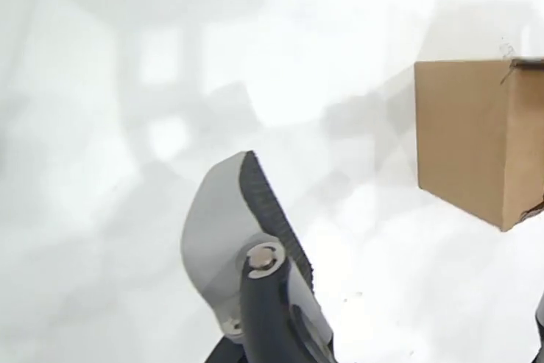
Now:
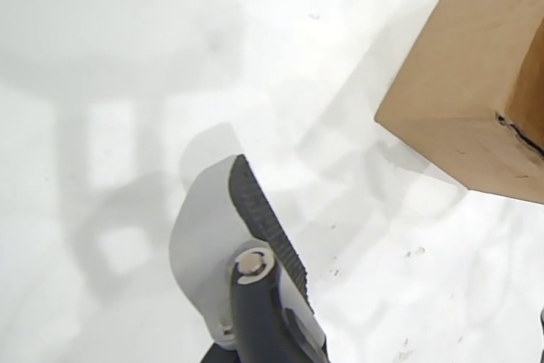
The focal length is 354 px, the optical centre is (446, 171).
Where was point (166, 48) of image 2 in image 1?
[78, 198]
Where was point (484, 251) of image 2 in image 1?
[430, 276]
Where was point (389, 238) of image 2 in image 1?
[325, 289]
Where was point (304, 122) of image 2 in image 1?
hidden
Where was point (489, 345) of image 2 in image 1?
[446, 348]
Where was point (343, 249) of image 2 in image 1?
hidden
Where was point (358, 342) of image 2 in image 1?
out of view
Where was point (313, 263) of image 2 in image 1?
hidden
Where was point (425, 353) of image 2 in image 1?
out of view
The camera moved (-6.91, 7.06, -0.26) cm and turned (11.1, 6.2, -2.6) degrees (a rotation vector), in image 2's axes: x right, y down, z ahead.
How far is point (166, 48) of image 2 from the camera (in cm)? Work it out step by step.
Same point in image 1: (78, 198)
Lens distortion: too large to triangulate
Depth by eye ≈ 11.7 cm
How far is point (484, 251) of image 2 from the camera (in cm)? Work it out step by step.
Same point in image 1: (430, 276)
Lens distortion: small
Without the rotation = (430, 276) rotated by (-11.1, -6.2, 2.6) degrees = (381, 356)
Parallax in y = 356 − 251 = 105 px
Pixels from centre = 356 − 171 = 185 px
Depth = (focal length × move down − pixels from centre × move ahead) / parallax = (354 × 7.06 − 185 × (-0.26)) / 105 = (2499.24 − (-48.1)) / 105 = 2547.34 / 105 = 24.3 cm
